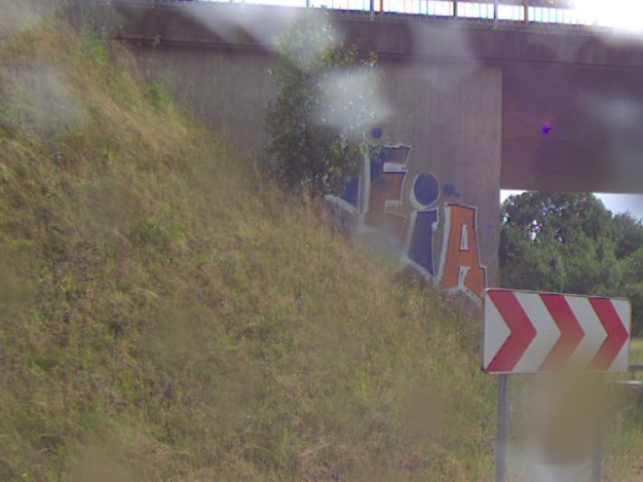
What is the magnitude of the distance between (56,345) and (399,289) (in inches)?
212

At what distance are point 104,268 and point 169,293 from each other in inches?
24.7

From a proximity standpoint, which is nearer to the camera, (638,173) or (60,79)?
(60,79)

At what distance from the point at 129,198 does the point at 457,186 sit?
746 cm

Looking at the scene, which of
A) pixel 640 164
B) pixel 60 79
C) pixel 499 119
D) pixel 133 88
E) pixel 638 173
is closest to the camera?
pixel 60 79

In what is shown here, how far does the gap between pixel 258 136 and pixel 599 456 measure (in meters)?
6.77

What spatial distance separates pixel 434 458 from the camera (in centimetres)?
831

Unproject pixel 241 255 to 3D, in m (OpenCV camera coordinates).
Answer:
(-0.85, 0.16, 10.72)

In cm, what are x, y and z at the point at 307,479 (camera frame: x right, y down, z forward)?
(-10, 178, 737)

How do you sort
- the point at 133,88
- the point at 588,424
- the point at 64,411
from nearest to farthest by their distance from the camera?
1. the point at 64,411
2. the point at 588,424
3. the point at 133,88

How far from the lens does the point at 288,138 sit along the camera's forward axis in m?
14.0

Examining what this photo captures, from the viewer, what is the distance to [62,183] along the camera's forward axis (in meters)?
10.4

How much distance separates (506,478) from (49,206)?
202 inches

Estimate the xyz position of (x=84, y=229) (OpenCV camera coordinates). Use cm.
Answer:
(-230, -9, 980)

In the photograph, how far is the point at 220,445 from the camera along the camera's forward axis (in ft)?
24.6

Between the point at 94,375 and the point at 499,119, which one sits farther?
the point at 499,119

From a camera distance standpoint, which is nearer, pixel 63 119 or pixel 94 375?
pixel 94 375

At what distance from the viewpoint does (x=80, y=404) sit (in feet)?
24.3

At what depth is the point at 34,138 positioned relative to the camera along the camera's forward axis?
11068 millimetres

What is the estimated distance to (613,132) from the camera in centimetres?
1848

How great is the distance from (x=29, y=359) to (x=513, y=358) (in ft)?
13.0

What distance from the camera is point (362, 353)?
10015mm

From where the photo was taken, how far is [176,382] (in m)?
8.13
